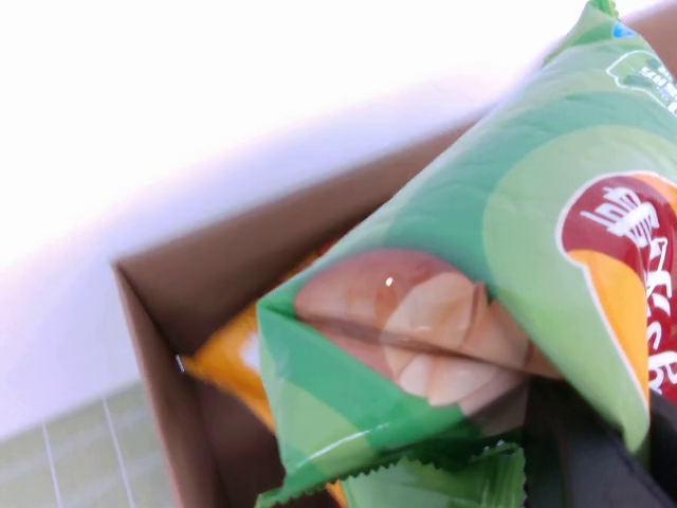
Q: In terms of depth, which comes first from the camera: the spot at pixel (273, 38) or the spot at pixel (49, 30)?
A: spot at pixel (49, 30)
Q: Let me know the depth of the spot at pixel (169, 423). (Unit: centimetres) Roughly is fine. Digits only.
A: 34
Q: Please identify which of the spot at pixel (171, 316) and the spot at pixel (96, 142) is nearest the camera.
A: spot at pixel (96, 142)
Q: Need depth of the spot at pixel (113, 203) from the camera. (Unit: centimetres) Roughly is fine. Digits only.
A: 37
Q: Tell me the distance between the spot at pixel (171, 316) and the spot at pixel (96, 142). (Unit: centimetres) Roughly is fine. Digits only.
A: 14
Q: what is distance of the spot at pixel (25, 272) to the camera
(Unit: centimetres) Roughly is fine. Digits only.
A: 39
